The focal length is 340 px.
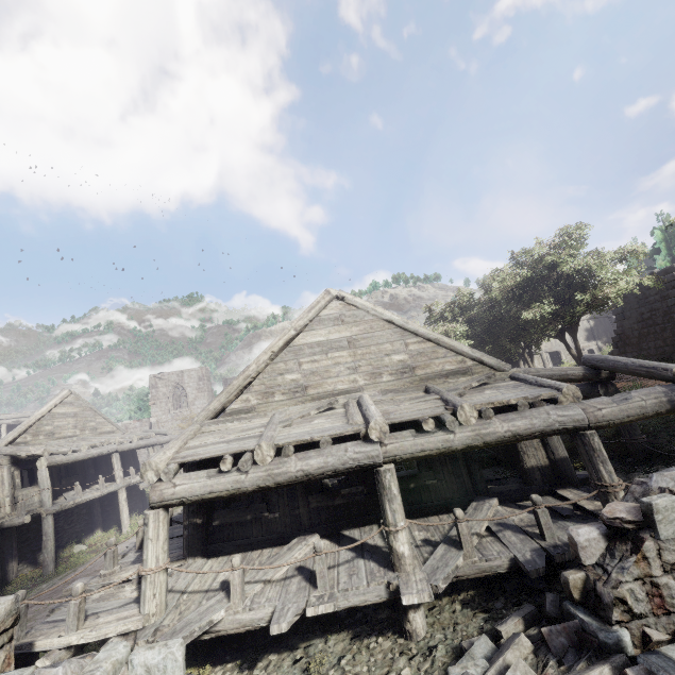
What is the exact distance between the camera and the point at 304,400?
366 inches

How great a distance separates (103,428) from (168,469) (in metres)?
21.3

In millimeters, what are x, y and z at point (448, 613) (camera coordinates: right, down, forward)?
(1985, 4974, 6096)

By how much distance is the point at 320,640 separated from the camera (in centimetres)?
663

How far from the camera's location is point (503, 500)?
8.44 meters

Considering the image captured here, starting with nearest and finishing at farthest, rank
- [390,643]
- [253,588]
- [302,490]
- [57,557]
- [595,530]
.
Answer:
[595,530] < [390,643] < [253,588] < [302,490] < [57,557]

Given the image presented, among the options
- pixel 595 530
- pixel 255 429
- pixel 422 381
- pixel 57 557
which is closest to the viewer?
pixel 595 530

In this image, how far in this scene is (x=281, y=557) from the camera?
7139 millimetres

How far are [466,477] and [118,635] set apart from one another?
304 inches

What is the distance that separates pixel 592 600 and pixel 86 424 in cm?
2645

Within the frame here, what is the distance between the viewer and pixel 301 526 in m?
8.24

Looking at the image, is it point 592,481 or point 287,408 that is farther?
point 287,408

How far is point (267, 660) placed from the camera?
21.6 ft

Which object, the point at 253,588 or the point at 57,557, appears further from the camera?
the point at 57,557

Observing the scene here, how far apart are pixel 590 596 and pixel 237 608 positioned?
5420mm

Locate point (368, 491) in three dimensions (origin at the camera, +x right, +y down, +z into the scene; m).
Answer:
(0.76, 3.83, 8.40)

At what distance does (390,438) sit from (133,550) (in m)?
8.50

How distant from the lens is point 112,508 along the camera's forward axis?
2194cm

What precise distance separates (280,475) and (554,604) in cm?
471

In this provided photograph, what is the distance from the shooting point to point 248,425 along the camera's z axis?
333 inches

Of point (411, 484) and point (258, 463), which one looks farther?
point (411, 484)

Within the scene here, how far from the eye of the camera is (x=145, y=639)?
18.2 feet

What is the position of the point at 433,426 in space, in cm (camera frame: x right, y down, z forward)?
(194, 182, 688)
